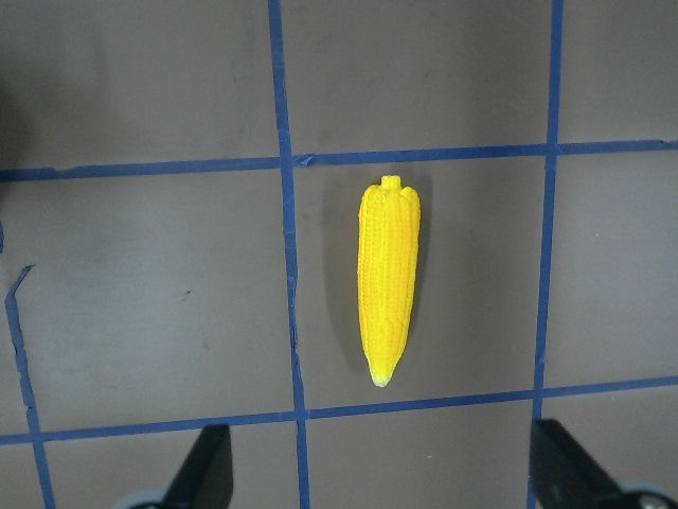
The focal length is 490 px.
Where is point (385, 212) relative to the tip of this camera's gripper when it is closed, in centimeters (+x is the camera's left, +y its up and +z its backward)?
(-2.1, 9.1, -23.4)

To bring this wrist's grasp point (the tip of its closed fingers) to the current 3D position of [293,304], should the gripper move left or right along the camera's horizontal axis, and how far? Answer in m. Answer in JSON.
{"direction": "left", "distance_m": 0.058}

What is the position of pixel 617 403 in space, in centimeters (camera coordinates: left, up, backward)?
(-28.2, -15.8, -50.6)

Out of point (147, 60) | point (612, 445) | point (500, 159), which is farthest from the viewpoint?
point (612, 445)

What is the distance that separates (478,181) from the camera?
440 millimetres

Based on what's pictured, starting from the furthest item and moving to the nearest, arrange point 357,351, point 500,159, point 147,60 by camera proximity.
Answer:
point 357,351
point 500,159
point 147,60

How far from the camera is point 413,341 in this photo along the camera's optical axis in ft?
1.539

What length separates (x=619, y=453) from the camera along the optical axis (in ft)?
1.705

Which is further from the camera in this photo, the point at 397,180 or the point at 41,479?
the point at 41,479

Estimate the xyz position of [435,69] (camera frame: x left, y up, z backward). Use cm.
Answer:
(-7.7, 15.4, -41.4)

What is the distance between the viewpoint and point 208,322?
44.4 cm

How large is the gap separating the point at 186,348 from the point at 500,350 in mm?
299

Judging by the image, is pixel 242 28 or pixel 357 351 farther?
pixel 357 351

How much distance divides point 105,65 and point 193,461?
1.205 ft

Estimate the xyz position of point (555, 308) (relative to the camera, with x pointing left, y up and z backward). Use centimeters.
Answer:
(-20.4, -5.5, -47.4)

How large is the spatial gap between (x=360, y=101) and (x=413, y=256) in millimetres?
138

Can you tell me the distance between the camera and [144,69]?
392 mm

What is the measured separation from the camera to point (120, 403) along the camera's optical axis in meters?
0.454

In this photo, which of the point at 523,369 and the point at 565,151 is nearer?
the point at 565,151

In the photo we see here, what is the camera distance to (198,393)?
1.506ft

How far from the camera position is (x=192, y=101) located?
0.401 meters

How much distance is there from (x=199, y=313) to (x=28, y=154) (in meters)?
0.191

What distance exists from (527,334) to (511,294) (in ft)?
0.151

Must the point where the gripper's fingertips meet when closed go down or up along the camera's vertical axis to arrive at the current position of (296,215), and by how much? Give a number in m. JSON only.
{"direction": "up", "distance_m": 0.091}

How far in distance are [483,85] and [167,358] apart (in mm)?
372

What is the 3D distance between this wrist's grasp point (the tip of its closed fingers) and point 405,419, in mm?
347

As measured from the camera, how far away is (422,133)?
16.73 inches
